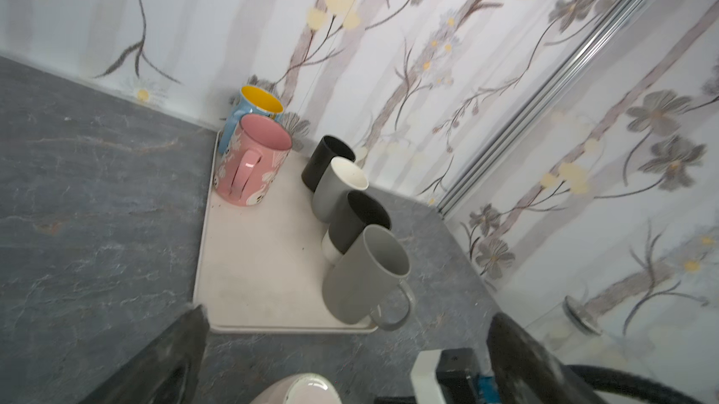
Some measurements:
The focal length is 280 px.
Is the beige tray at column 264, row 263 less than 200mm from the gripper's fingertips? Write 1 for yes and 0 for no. 0
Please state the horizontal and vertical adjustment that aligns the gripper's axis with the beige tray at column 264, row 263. left: 110mm, down: 211mm
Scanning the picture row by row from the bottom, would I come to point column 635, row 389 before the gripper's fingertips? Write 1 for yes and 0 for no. 1
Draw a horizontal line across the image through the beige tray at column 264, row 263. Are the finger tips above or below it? below
